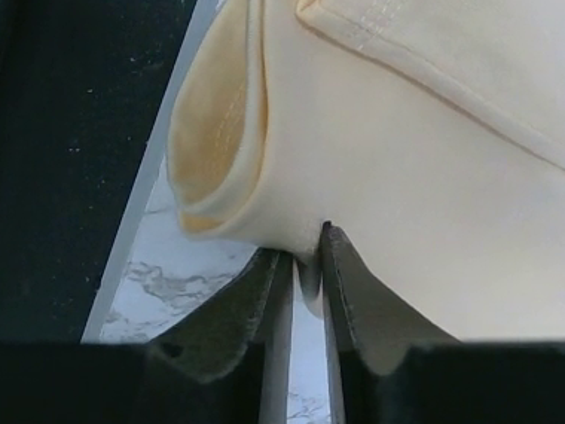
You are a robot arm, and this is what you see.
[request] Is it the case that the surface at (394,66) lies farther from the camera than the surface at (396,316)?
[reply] Yep.
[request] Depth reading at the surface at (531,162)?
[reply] 17 centimetres.
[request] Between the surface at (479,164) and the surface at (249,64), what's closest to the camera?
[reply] The surface at (249,64).
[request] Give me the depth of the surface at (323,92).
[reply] 14 centimetres.
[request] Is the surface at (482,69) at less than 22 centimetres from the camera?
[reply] Yep.
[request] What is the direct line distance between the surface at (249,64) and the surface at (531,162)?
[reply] 10 centimetres.
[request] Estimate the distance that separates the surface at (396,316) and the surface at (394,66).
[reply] 7 centimetres.
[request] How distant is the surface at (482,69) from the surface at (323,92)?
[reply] 4 centimetres.
